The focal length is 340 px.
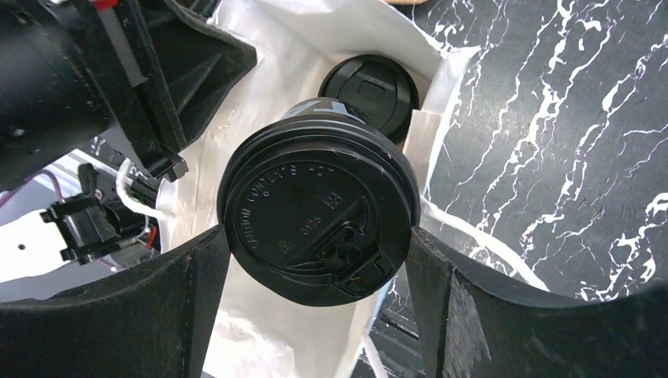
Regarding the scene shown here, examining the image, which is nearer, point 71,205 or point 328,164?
point 328,164

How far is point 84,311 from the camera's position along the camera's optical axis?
60mm

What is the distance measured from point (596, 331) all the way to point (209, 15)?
0.441 metres

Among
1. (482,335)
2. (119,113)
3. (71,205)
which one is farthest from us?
(71,205)

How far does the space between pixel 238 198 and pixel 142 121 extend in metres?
0.048

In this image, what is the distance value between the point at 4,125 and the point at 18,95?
0.41 inches

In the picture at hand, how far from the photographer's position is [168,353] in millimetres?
90

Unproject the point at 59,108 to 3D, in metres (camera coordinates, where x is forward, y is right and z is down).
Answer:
(0.115, -0.093, -0.029)

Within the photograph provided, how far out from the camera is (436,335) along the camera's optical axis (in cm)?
10.4

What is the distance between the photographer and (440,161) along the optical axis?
0.410 m

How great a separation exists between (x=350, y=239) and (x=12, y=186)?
12.5cm

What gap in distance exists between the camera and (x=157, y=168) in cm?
15.1

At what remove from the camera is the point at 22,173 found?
119mm

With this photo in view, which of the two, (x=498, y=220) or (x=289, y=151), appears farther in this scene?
(x=498, y=220)

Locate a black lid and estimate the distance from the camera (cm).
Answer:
(319, 222), 14.2 cm

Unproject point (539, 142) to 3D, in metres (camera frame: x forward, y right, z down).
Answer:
(0.381, 0.231, -0.057)

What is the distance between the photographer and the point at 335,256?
0.147m

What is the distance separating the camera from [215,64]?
0.178m
